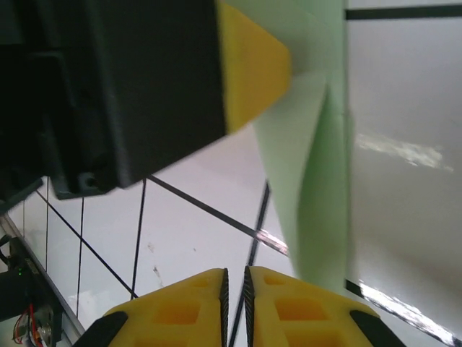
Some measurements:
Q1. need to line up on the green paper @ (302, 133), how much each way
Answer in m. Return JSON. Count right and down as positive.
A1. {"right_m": 0.028, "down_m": -0.034}

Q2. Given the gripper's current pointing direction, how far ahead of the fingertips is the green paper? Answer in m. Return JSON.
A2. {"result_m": 0.050}

